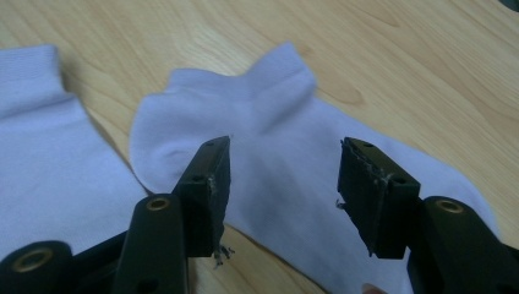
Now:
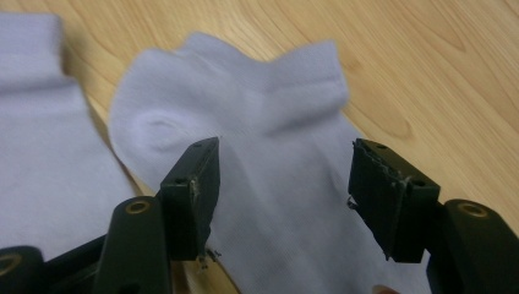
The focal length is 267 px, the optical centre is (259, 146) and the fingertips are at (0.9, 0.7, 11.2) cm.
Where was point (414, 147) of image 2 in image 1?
[366, 110]
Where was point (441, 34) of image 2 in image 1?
[376, 16]
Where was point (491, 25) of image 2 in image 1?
[417, 2]
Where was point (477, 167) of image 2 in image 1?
[422, 119]
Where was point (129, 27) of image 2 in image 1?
[113, 47]
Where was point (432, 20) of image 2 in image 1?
[367, 5]
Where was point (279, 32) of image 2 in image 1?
[239, 33]
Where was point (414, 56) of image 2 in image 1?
[356, 37]
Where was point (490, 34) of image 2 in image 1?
[417, 10]
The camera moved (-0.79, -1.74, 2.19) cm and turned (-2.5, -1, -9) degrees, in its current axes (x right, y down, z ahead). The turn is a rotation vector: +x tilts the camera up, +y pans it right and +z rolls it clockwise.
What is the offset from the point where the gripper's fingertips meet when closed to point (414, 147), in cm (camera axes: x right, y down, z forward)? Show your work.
Same point in image 1: (366, 110)
Lens distortion: small
Corrected for the turn = (366, 110) rotated by (2.5, 1, 9) degrees = (377, 116)
Shift in x = 377 - 414 = -37 px
Pixels from centre = 377 - 259 = 118 px
Depth = (focal length * move right - pixels from centre * move ahead) / shift = (267 * (-0.79) - 118 * 2.19) / (-37) = (-210.93 - 258.42) / (-37) = -469.35 / (-37) = 12.7 cm
Right of the camera = (x - centre x) * depth / focal length = (414 - 259) * 12.7 / 267 = 7.4 cm
Down from the camera = (y - centre y) * depth / focal length = (147 - 146) * 12.7 / 267 = 0.0 cm
From the fingertips = (right, down, depth) - fingertips = (7.4, 0.0, 12.7) - (0.9, 0.7, 11.2) = (6.5, -0.7, 1.5) cm
Between the fingers? no
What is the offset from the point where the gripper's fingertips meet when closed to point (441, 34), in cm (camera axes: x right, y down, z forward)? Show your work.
Same point in image 1: (376, 16)
Lens distortion: small
Corrected for the turn = (376, 16) rotated by (2.5, 1, 9) degrees = (405, 21)
Shift in x = 405 - 441 = -36 px
Pixels from centre = 405 - 259 = 146 px
Depth = (focal length * move right - pixels from centre * move ahead) / shift = (267 * (-0.79) - 146 * 2.19) / (-36) = (-210.93 - 319.74) / (-36) = -530.67 / (-36) = 14.7 cm
Right of the camera = (x - centre x) * depth / focal length = (441 - 259) * 14.7 / 267 = 10.0 cm
Down from the camera = (y - centre y) * depth / focal length = (34 - 146) * 14.7 / 267 = -6.2 cm
From the fingertips = (right, down, depth) - fingertips = (10.0, -6.2, 14.7) - (0.9, 0.7, 11.2) = (9.1, -6.9, 3.5) cm
Between the fingers? no
